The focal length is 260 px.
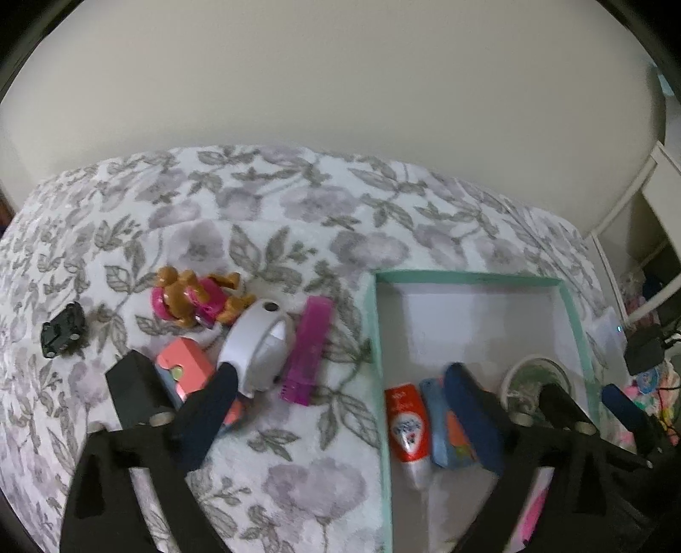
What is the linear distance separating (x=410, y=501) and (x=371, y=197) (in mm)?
283

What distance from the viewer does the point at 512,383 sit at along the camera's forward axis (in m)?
0.153

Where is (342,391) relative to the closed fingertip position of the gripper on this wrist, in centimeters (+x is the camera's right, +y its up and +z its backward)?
(0.2, -3.4, -4.2)

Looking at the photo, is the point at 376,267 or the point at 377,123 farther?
the point at 377,123

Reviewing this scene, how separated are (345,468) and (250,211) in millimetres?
240

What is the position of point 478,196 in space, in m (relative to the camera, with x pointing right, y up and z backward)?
(0.188, 0.130, -0.301)

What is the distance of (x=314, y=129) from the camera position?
0.296 metres

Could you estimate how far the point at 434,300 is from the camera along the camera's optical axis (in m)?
0.212

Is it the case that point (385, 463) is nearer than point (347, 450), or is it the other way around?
point (385, 463)

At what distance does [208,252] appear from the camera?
214 mm

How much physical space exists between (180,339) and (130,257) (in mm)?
131

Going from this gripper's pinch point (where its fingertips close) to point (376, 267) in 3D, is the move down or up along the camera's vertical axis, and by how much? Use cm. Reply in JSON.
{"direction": "up", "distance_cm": 5.6}

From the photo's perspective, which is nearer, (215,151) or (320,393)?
(320,393)

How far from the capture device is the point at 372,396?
0.567 ft

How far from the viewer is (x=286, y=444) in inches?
5.94

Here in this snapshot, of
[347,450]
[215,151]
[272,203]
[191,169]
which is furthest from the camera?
[215,151]

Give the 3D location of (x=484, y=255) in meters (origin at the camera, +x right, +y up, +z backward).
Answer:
(0.156, 0.039, -0.248)

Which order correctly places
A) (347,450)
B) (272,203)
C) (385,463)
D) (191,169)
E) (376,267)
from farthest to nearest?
(191,169) → (272,203) → (376,267) → (347,450) → (385,463)

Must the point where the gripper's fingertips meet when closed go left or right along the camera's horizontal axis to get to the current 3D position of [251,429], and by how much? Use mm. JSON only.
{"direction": "left", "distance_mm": 59}

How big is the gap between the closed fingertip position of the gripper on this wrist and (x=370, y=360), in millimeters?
62

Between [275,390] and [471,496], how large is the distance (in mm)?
172

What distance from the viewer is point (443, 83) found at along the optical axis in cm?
22.1

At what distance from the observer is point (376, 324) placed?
165 mm

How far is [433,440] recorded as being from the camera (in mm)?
142

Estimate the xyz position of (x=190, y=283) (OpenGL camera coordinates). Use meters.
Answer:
(-0.095, 0.005, -0.147)

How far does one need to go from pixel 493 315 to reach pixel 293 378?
0.595 ft

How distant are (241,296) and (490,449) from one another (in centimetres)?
18.2
